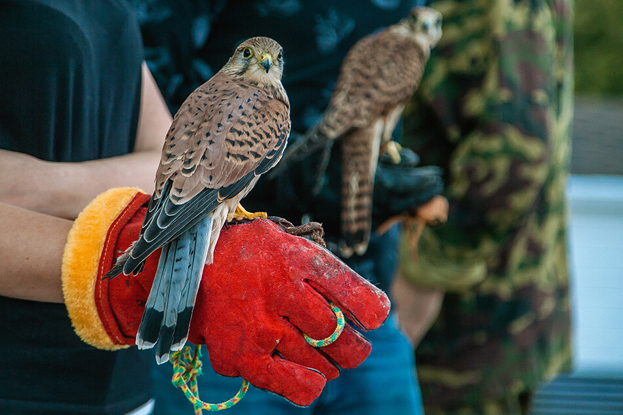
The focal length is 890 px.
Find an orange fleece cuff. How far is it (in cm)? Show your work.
Position in the image: (88, 264)
Opposite edges: (80, 338), (101, 194)
Span in pixels = sqrt((101 - 80)**2 + (338 - 194)**2) = 146 px
Physical span ~ 13.3 cm
Depth = focal length * physical span / span in pixels = 890 * 13.3 / 146 = 81.1 cm
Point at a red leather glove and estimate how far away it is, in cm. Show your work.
Position in the image: (228, 298)
Opposite edges: (65, 256), (375, 327)
Span in pixels = sqrt((375 - 65)**2 + (327 - 256)**2) = 318 px
Physical span ~ 29.0 cm
Depth = focal length * physical span / span in pixels = 890 * 29.0 / 318 = 81.2 cm
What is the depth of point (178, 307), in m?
0.750
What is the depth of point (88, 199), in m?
0.853
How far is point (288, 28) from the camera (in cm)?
108.4
